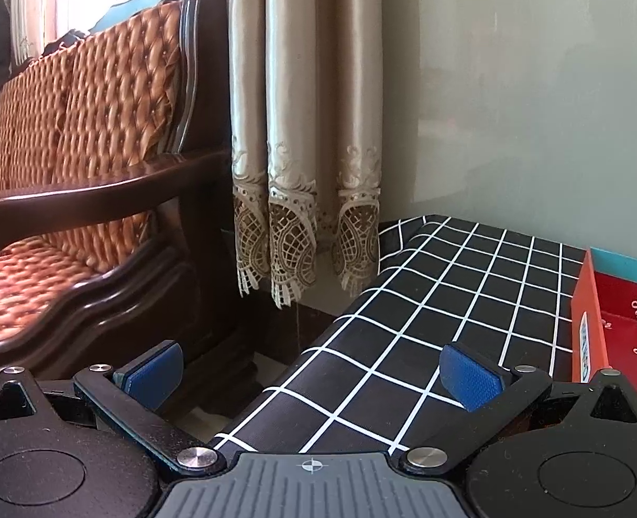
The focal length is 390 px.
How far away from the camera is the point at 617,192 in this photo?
1.338 ft

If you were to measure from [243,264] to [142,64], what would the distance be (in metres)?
0.41

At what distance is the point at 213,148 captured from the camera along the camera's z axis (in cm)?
57.9

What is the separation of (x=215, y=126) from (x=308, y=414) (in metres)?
0.50

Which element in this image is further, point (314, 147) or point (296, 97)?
point (314, 147)

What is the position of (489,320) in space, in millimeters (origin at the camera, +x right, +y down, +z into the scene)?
(140, 51, 298)

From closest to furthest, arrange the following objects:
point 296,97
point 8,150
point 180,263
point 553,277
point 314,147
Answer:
point 553,277 < point 296,97 < point 314,147 < point 180,263 < point 8,150

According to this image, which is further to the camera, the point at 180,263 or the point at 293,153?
the point at 180,263

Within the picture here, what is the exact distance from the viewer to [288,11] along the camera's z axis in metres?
0.41

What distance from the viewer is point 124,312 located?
20.83 inches

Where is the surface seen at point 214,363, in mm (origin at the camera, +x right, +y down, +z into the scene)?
(-191, 193, 689)

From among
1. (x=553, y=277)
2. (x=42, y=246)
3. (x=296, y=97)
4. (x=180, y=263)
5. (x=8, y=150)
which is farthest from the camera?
(x=8, y=150)

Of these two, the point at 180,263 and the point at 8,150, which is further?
the point at 8,150

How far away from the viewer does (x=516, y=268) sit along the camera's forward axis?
1.239 feet

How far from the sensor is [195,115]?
56.2 centimetres

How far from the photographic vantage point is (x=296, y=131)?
0.47 meters

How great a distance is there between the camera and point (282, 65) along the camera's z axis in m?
0.44

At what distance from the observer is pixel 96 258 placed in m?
0.72

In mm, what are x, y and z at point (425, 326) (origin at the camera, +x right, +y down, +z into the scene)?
(82, 52, 293)

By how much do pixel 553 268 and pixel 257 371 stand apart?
601 mm

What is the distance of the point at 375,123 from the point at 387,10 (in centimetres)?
18.7

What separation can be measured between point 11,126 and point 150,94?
1034 mm

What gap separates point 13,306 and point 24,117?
85.1 centimetres
